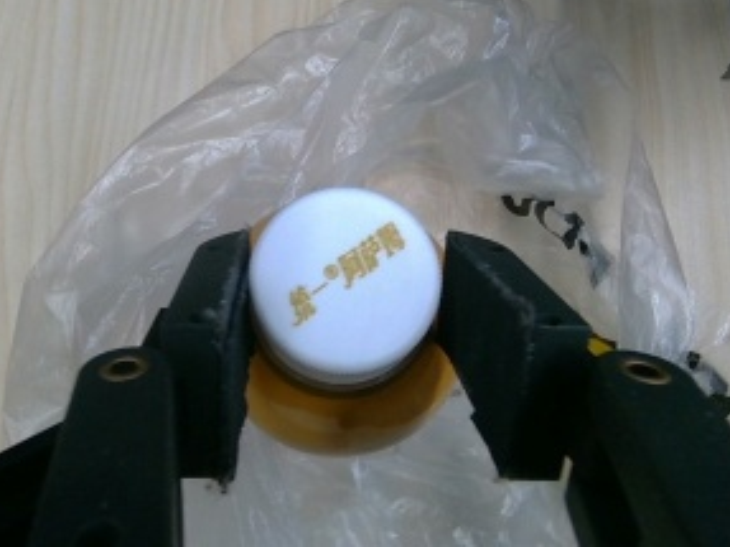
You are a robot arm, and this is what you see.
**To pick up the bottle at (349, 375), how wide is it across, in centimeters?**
~2.8 centimeters

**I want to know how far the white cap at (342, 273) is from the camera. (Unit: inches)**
~3.5 inches

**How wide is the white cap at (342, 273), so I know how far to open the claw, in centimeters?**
~3.0 centimeters

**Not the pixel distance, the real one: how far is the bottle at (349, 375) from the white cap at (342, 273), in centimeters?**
~1.6 centimeters

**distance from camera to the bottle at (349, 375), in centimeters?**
~8.5 centimeters

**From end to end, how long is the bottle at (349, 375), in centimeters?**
~4.6 centimeters

